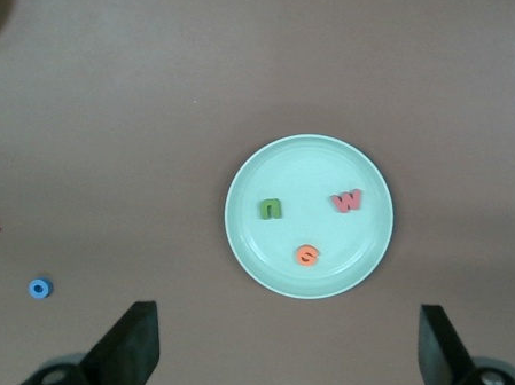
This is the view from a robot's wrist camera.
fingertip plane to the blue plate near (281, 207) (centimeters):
38
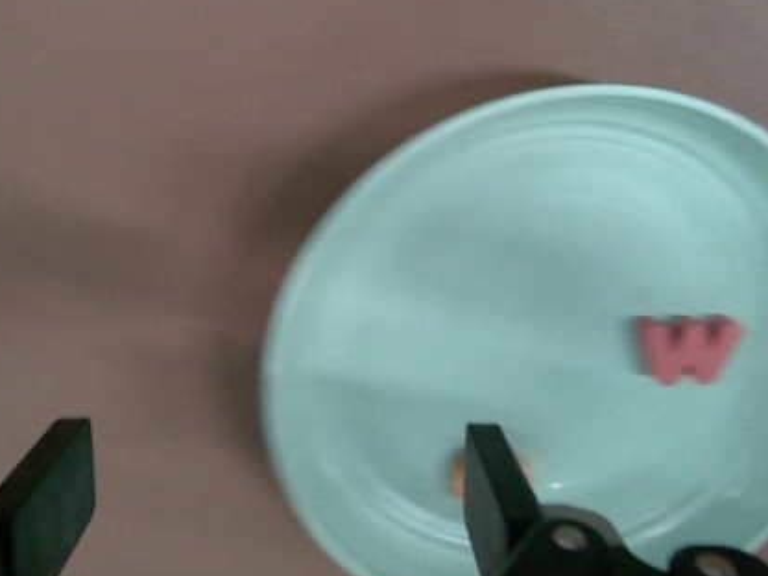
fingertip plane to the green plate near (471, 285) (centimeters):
8
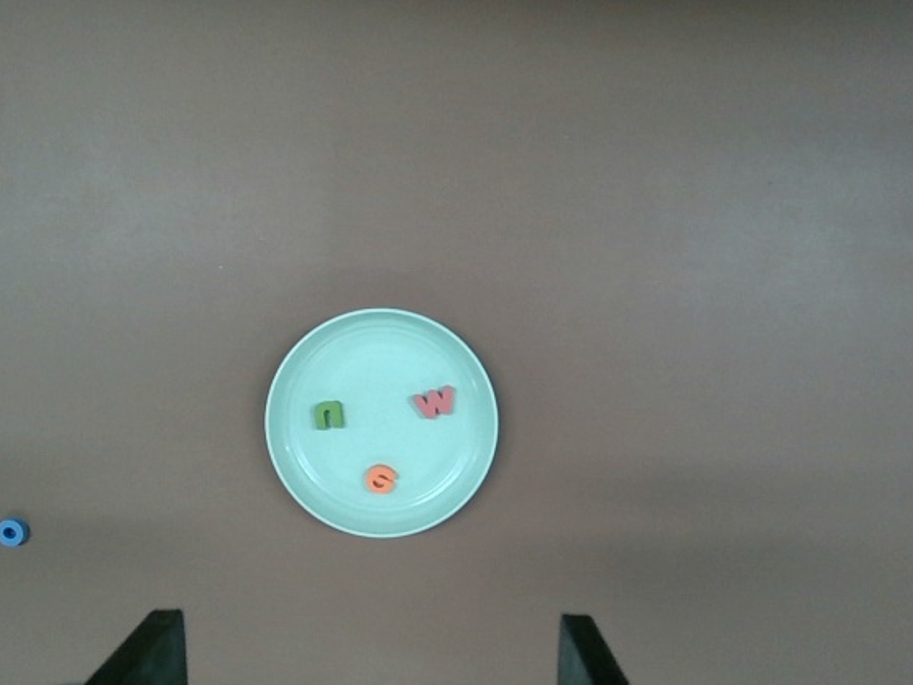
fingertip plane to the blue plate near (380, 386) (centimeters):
40
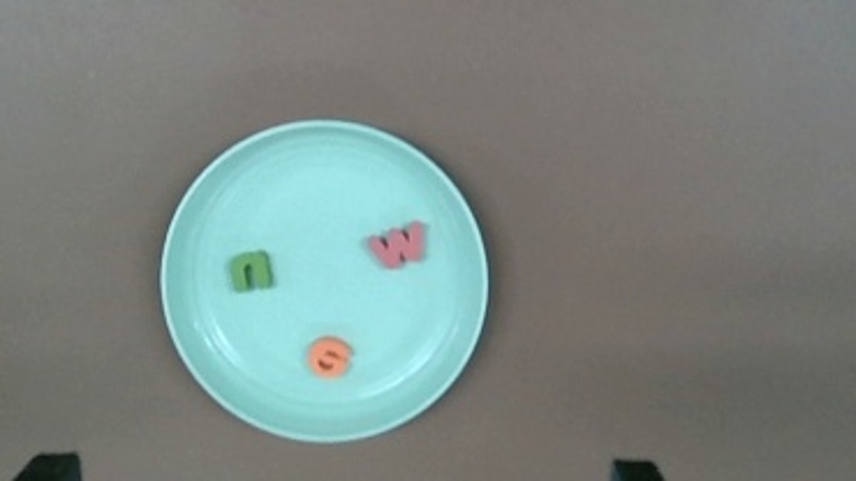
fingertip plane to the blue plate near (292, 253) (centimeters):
40
